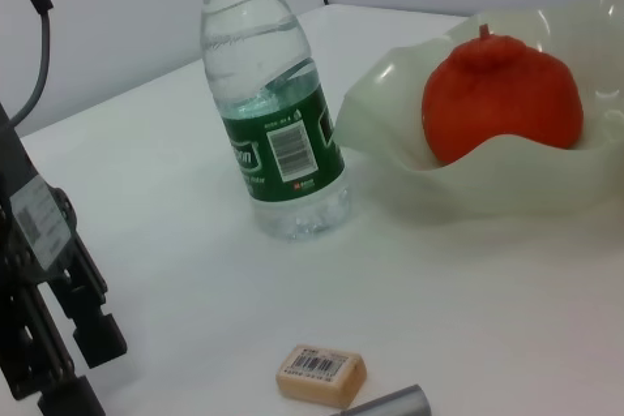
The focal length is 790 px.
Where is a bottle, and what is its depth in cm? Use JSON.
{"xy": [276, 127], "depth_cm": 42.4}
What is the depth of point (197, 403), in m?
0.356
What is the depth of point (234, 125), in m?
0.432
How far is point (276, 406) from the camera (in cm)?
33.8
